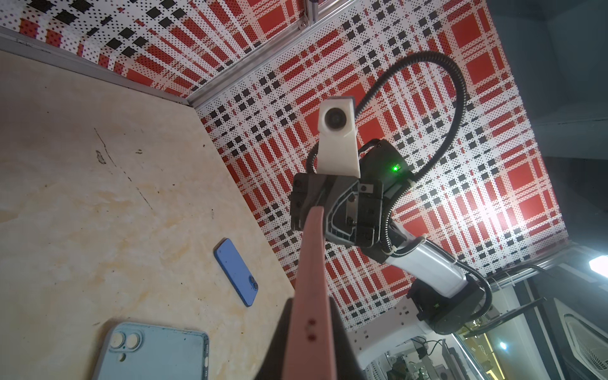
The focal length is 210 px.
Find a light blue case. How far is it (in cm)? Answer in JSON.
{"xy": [169, 352], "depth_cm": 29.2}
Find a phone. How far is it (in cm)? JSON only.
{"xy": [229, 257], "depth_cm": 49.0}
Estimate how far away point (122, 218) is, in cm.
31.6
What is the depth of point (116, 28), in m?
0.402
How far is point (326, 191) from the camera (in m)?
0.210
